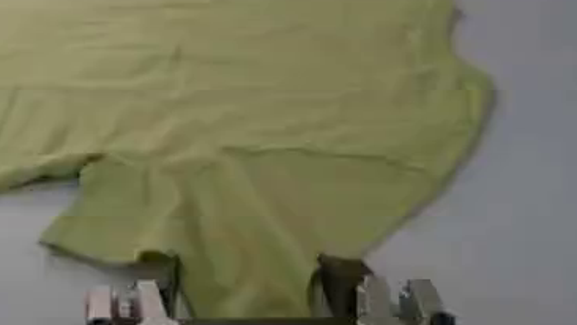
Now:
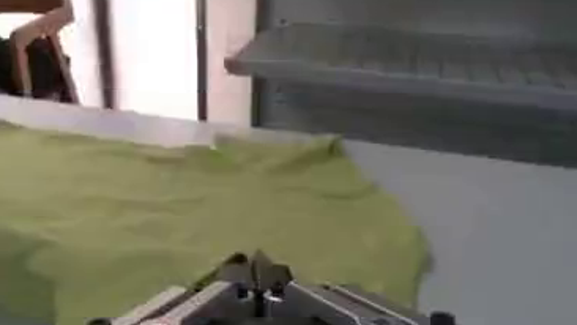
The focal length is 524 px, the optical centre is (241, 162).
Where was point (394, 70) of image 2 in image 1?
out of view
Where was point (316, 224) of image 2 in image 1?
[347, 0]
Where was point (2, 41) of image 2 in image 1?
out of view
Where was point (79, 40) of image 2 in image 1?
out of view
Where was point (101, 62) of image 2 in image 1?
out of view
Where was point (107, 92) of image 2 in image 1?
out of view
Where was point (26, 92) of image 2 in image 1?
out of view
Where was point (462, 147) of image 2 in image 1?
out of view
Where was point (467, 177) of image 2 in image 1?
out of view
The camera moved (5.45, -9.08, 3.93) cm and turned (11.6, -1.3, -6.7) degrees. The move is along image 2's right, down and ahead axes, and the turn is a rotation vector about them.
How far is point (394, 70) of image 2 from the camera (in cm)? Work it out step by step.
Match in image 1: out of view, so can't triangulate
Depth by eye ~ 111.7 cm
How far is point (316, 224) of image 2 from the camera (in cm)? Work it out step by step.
Match in image 1: (347, 0)
Lens distortion: small
With the camera's turn undone = (347, 0) rotated by (-11.6, 1.3, 6.7) degrees = (367, 124)
Shift in y = 124 - 224 = -100 px
Pixels from centre = 124 - 162 = -38 px
Depth = (focal length * move down - pixels from centre * move ahead) / shift = (524 * (-9.08) - (-38) * 3.93) / (-100) = (-4757.92 - (-149.34)) / (-100) = -4608.58 / (-100) = 46.1 cm
